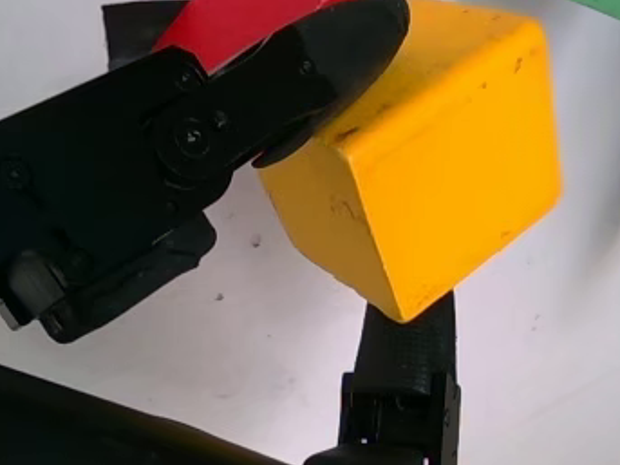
Input: Please estimate how far the spot at (44, 353) lies from the yellow block near (429, 161).
Output: 157 mm
Input: Give me the range from the camera to the yellow block near (429, 161).
Output: 141 mm
Input: Which one is closer to the lens, the spot at (44, 353) or the spot at (447, 176), in this image?
Output: The spot at (447, 176)
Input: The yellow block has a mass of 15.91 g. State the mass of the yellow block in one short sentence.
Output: The yellow block has a mass of 15.91 g.
Input: How far is the spot at (429, 82) from the spot at (434, 37)?
Output: 16 mm
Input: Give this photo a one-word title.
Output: Robotics
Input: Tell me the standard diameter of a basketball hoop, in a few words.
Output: 18 inches (about 46 cm)
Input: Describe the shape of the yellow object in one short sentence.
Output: It is a block with flat faces and slightly rounded edges.
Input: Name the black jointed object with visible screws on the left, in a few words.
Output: A robot gripper finger
